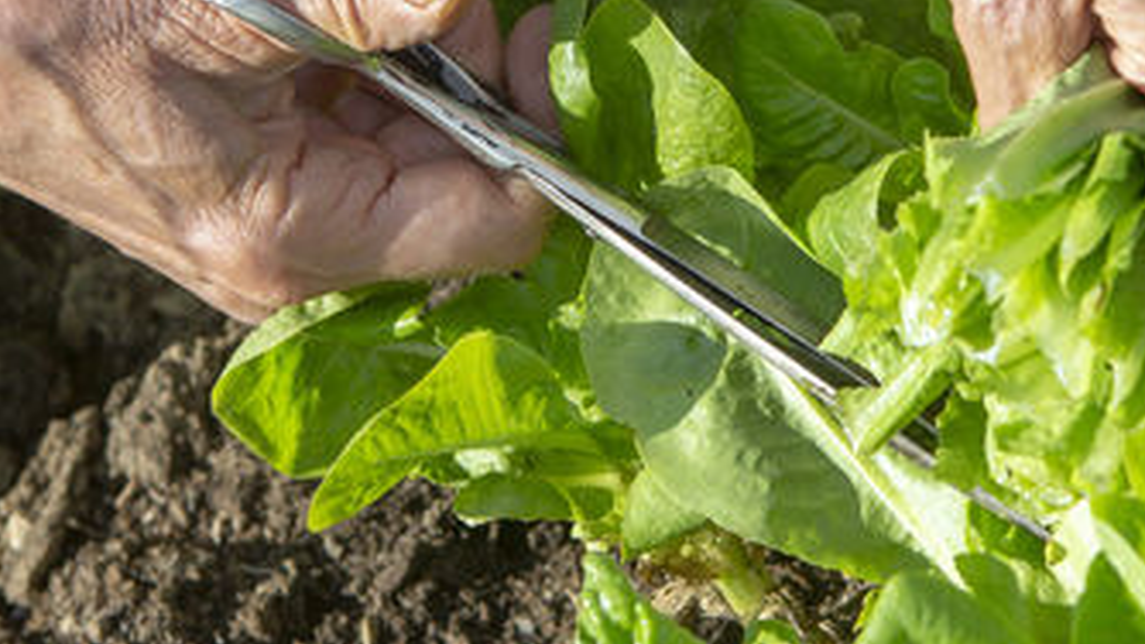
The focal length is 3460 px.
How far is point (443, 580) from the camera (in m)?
0.77
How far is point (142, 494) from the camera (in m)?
0.81
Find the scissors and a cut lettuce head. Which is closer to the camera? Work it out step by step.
Scissors: pixel (577, 203), depth ~ 62.3 cm
Cut lettuce head: pixel (1023, 289), depth ~ 56.5 cm
Comparison: 56.5 < 62.3
Closer: cut lettuce head
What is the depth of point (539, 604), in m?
0.76
